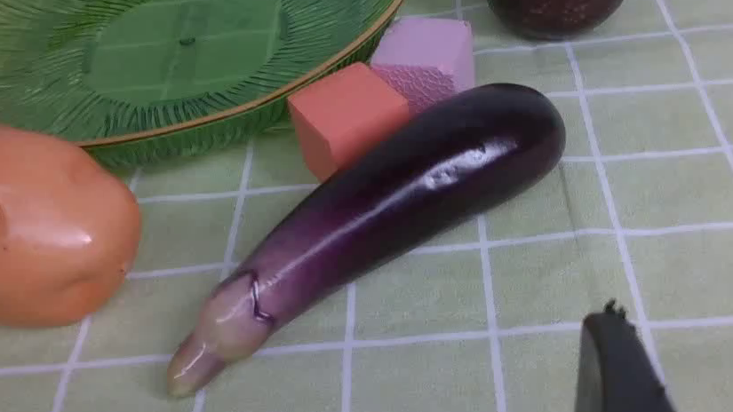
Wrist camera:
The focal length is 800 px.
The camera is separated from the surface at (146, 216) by 13.0 inches.
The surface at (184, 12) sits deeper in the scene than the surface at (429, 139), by 6.3 inches.
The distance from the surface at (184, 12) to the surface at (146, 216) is 6.0 inches.
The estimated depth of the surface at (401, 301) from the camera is 11.0 inches.
